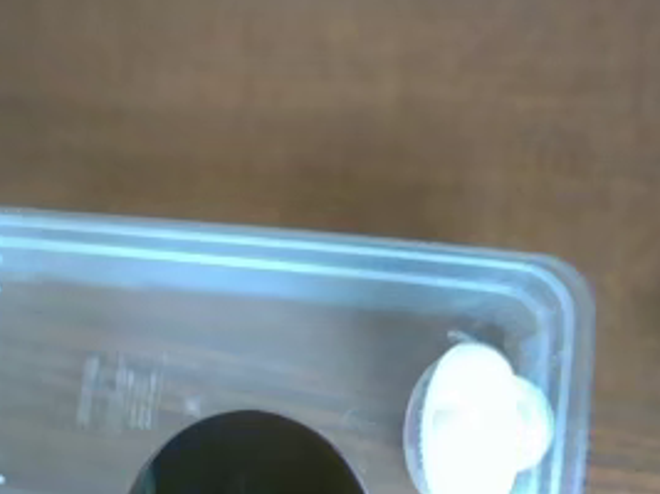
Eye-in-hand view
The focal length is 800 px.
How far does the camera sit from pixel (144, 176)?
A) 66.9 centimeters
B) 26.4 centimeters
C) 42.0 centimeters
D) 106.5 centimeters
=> C) 42.0 centimeters
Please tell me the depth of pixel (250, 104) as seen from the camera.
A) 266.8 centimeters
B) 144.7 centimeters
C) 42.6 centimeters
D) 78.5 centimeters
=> C) 42.6 centimeters
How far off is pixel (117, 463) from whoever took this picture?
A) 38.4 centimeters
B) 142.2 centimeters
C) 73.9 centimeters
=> A) 38.4 centimeters
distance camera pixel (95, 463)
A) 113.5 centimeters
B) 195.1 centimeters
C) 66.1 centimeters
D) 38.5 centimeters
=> D) 38.5 centimeters
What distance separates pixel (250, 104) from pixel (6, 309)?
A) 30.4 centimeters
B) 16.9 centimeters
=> B) 16.9 centimeters
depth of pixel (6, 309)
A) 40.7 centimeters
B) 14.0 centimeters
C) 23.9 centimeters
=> A) 40.7 centimeters
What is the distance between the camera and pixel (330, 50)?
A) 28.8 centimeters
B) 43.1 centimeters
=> B) 43.1 centimeters
